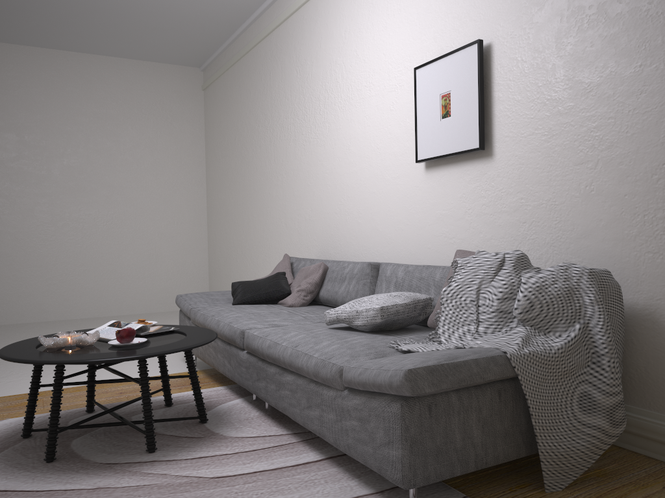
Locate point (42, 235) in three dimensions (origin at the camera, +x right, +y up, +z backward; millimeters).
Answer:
(-3673, 164, -6752)

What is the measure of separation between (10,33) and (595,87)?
6.32m

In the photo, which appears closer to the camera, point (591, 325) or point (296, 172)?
point (591, 325)

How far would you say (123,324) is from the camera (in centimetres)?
292

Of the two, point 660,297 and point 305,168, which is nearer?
point 660,297

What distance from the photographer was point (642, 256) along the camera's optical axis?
90.8 inches

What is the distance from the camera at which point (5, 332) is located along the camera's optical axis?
19.5 feet

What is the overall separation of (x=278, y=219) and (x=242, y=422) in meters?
3.01

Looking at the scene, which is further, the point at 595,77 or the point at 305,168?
the point at 305,168

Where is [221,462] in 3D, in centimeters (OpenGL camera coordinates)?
(-54, -85, -230)

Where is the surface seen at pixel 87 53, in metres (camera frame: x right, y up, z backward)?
(-3.24, 2.38, -6.97)

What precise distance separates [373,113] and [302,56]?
4.41ft

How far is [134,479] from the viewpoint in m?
2.15

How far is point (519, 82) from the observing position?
9.34 feet

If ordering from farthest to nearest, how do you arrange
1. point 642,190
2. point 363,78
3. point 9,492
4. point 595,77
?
point 363,78 → point 595,77 → point 642,190 → point 9,492

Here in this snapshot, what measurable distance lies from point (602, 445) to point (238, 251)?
16.9ft

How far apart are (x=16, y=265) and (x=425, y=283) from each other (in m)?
5.60

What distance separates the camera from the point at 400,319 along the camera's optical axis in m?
2.67

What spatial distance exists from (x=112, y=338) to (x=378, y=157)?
6.91 ft

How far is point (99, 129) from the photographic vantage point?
7.05 metres

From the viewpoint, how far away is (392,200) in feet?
12.6

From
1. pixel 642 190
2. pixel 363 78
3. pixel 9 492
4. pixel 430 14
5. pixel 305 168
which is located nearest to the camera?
pixel 9 492

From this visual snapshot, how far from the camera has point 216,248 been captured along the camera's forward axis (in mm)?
7382
